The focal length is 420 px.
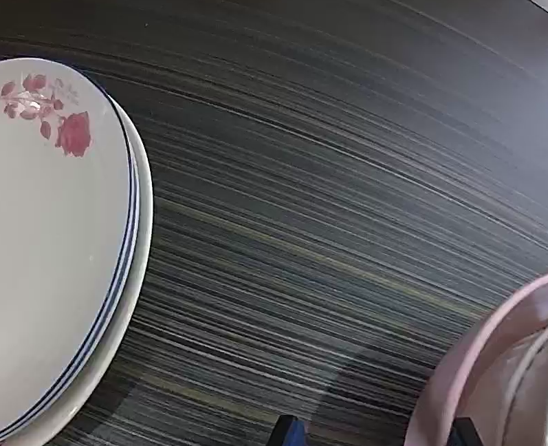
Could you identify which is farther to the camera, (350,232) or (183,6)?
(183,6)

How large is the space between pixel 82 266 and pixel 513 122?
0.275 meters

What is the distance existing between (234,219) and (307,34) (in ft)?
0.461

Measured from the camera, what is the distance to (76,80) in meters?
0.170

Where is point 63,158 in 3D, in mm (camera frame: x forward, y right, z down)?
(175, -96, -33)

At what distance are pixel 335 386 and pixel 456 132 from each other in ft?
0.561

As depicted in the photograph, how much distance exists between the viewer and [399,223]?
20.9 cm

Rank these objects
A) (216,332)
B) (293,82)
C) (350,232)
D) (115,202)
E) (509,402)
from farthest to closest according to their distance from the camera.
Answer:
(293,82), (350,232), (216,332), (115,202), (509,402)

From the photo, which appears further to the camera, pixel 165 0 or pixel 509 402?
pixel 165 0

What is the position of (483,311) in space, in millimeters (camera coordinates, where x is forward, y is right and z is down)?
(196, 108, 44)

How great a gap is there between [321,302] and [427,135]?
0.404 ft

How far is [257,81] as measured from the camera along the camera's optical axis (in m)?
0.235

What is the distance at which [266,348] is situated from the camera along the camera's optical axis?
17.6 cm

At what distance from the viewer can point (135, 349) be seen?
0.553ft

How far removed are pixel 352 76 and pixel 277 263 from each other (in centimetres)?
13.0

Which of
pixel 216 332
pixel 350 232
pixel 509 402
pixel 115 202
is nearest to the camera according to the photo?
pixel 509 402

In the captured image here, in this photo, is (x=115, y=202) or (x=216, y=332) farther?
(x=216, y=332)

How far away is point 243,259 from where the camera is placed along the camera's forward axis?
7.51 inches

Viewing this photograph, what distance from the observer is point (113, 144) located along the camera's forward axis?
162 millimetres

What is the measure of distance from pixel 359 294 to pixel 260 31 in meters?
0.176

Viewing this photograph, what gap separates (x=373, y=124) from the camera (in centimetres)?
23.4

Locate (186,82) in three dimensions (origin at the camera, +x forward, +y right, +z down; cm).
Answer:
(22.8, -5.2, -8.0)

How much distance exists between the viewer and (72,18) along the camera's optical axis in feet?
0.799
